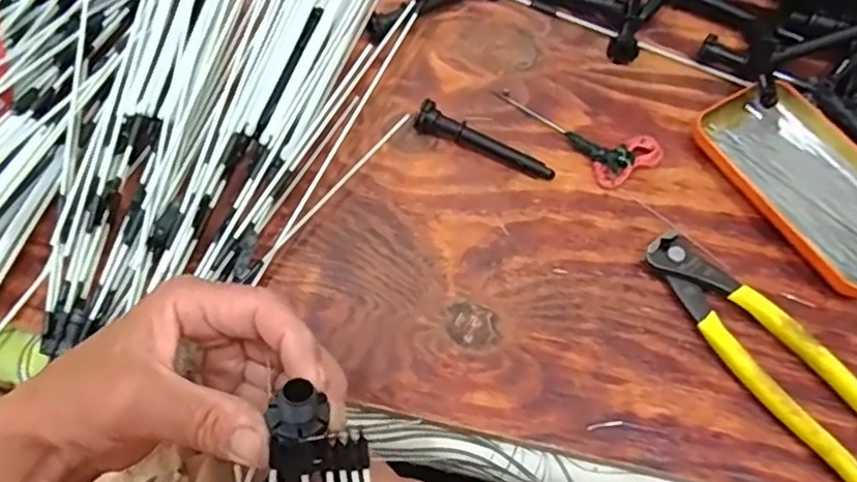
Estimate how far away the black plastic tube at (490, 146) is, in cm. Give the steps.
Opposite edges: (420, 107), (549, 180)
Actual size across the view ≈ 9.4 cm
Size in the image = √((549 − 420)² + (180 − 107)²) = 148 px
Focal length ≈ 670 px
Distance = focal length × actual size ÷ size in the image = 670 × 9.4 ÷ 148 = 42.6 cm
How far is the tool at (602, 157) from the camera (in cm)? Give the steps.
Opposite edges: (495, 94), (662, 148)
Actual size across the view ≈ 11.5 cm
Size in the image = √((662 − 495)² + (148 − 94)²) = 176 px
Distance = focal length × actual size ÷ size in the image = 670 × 11.5 ÷ 176 = 43.8 cm
